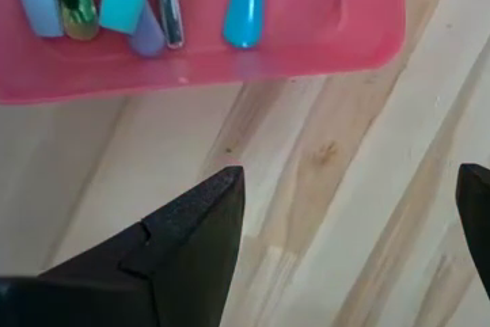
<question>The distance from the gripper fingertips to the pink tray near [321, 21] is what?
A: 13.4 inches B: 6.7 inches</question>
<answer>B</answer>
